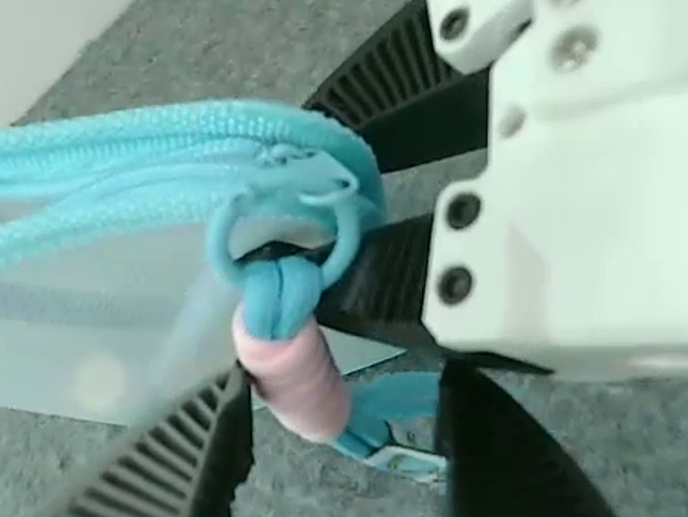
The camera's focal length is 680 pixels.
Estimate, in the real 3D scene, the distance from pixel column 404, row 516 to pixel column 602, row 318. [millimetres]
The 3D distance between pixel column 404, row 516 and pixel column 602, row 318 comes to 217 mm.
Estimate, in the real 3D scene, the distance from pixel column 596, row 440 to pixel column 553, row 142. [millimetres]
The 3D distance between pixel column 596, row 440 and pixel column 553, row 142 comes to 207 mm.
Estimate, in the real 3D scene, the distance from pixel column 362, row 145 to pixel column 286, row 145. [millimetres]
The 3D distance between pixel column 362, row 145 and pixel column 286, row 145 comes to 14 mm.
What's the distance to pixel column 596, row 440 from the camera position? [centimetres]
The z-distance from the camera to pixel column 596, row 440 is 25.8 cm.
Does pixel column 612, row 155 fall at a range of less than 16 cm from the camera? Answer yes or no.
Yes
